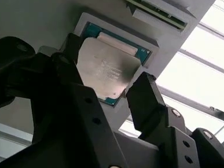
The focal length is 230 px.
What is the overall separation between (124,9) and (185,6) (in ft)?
0.130

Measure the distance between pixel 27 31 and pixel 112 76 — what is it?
0.068 metres

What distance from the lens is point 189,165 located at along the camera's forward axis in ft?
0.277

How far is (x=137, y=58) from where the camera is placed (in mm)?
158

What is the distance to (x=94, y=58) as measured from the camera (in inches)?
6.14

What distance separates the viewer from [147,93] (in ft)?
0.452

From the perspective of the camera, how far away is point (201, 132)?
11.4 cm

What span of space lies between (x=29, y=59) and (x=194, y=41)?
0.412 feet

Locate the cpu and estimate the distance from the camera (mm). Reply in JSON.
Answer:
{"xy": [106, 68], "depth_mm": 161}

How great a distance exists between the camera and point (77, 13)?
15.3 cm

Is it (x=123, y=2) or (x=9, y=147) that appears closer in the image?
(x=123, y=2)

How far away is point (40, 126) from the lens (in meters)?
0.097

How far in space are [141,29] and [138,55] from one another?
18mm

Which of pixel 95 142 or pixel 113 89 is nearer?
pixel 95 142

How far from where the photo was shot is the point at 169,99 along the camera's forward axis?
204 millimetres

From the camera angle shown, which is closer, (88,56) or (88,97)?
(88,97)

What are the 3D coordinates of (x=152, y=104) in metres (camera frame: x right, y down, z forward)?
(0.022, 0.011, 0.131)

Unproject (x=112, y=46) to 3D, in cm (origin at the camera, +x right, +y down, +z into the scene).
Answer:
(0.0, -2.5, 15.2)
